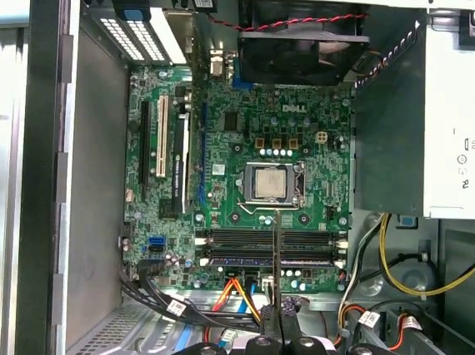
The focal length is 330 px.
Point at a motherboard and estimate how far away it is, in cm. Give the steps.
Pixel: (226, 153)
Opposite edges: (126, 174), (349, 189)
Span in the image = √((349 − 126)² + (189 − 174)²) = 224 px
Real span ≈ 24.5 cm
Distance from the camera = focal length × real span / span in the image = 330 × 24.5 / 224 = 36.1 cm
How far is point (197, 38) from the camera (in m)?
0.300
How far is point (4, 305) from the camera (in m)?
0.367
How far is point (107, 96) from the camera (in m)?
0.313
